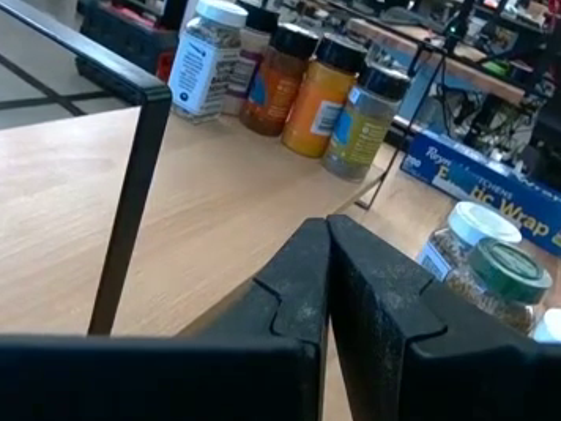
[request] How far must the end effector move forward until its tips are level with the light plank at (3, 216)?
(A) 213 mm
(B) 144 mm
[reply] (B)
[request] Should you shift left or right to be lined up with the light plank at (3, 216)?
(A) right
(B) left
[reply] (B)
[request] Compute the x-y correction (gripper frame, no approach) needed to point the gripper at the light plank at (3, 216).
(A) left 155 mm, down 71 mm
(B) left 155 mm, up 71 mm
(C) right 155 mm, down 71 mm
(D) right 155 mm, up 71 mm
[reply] (A)
